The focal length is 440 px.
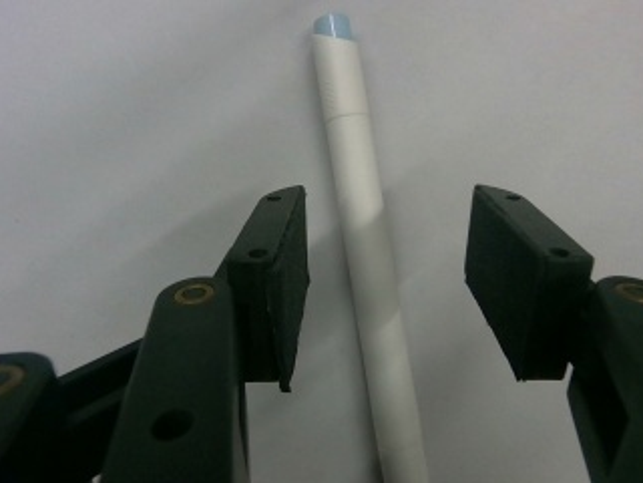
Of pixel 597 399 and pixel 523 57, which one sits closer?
pixel 597 399

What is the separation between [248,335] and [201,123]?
7.6 cm

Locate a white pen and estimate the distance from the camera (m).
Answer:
[364,250], 0.119 m

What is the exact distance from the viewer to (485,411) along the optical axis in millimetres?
129

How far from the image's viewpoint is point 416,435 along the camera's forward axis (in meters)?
0.12

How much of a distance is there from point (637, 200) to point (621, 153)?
0.02 m

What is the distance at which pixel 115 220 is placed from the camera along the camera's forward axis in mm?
129

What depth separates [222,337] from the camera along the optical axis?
6.4cm

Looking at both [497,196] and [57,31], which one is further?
[57,31]

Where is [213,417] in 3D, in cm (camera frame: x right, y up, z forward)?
(-1.2, -2.0, 5.1)

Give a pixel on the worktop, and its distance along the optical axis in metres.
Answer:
(83,121), 0.129 metres

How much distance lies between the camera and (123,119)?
0.425 ft

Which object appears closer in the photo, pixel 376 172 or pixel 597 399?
pixel 597 399

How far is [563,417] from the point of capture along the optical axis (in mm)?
129

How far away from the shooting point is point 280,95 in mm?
130

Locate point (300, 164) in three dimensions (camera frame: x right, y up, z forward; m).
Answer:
(-0.006, 0.023, 0.130)

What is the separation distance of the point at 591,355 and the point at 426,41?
10.2 cm

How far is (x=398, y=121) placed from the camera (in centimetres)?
13.0

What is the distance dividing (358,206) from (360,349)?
4.3cm
